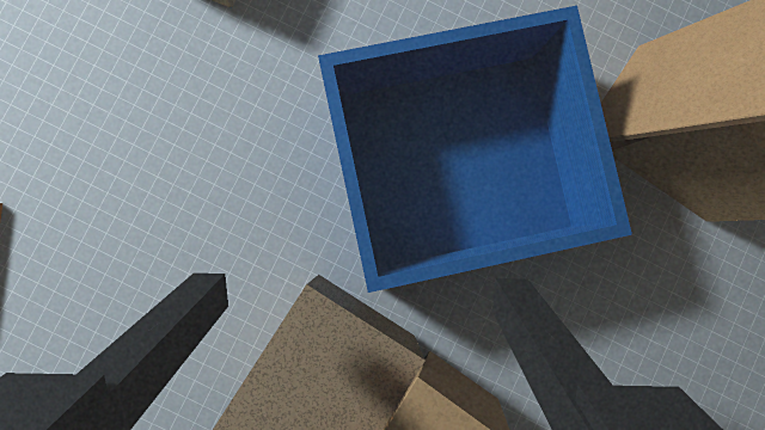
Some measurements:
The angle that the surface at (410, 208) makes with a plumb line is 90°.
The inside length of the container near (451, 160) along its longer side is 12.4 centimetres.
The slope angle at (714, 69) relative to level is 78°.
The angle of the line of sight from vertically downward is 3°.
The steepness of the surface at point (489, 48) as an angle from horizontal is 90°.
